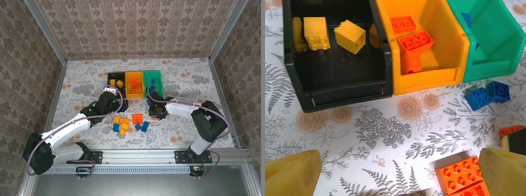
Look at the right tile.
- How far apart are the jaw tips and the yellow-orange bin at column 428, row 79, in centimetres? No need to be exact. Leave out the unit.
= 17
